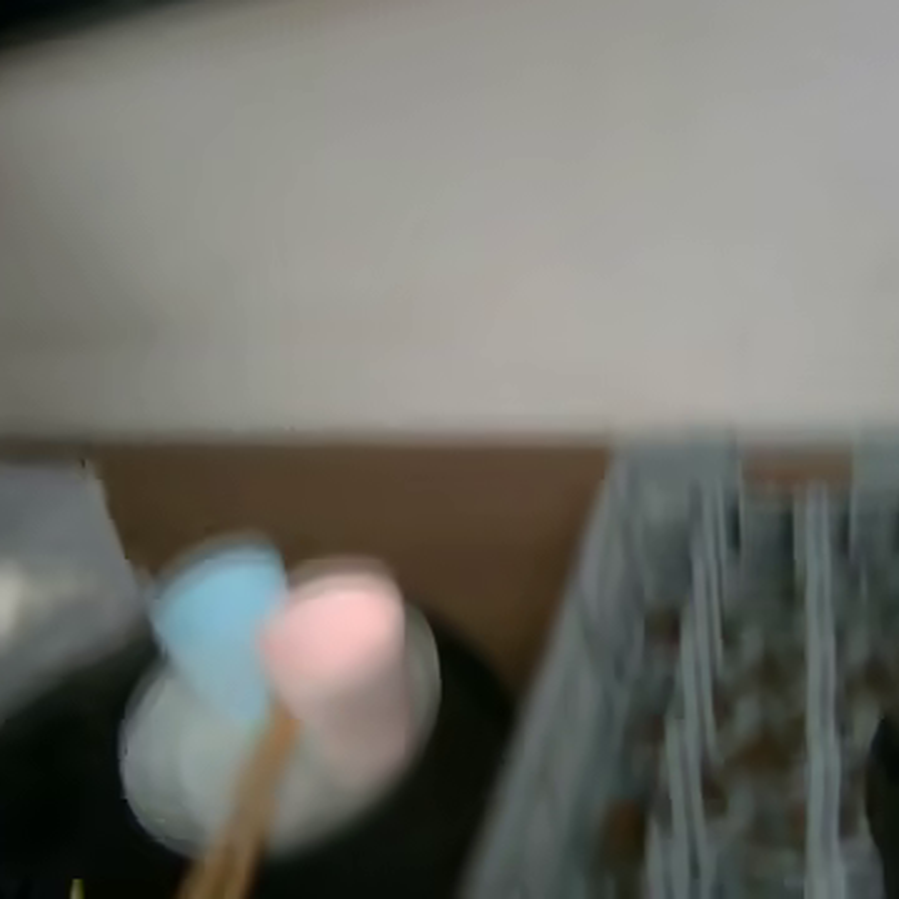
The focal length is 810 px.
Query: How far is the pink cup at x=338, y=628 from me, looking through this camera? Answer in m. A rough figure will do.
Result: 0.44m
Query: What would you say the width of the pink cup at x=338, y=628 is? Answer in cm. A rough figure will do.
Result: 7cm
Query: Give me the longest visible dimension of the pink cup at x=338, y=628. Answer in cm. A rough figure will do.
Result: 11cm
